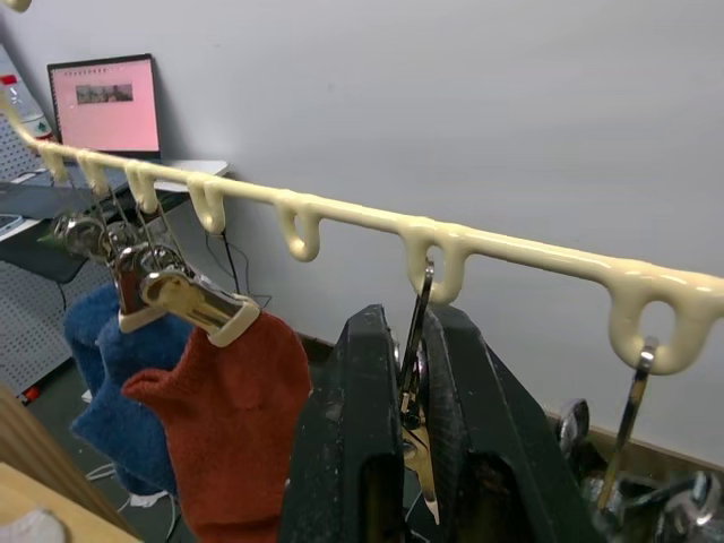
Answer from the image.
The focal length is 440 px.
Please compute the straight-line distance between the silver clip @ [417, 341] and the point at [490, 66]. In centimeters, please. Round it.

Roughly 72 cm.

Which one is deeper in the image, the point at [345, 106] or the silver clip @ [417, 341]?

The point at [345, 106], it's more distant.

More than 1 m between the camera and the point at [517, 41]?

no

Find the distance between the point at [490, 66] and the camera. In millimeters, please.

Roughly 705 mm from the viewpoint.

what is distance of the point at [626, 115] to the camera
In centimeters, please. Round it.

It's roughly 65 cm from the lens.

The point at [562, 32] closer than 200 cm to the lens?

yes

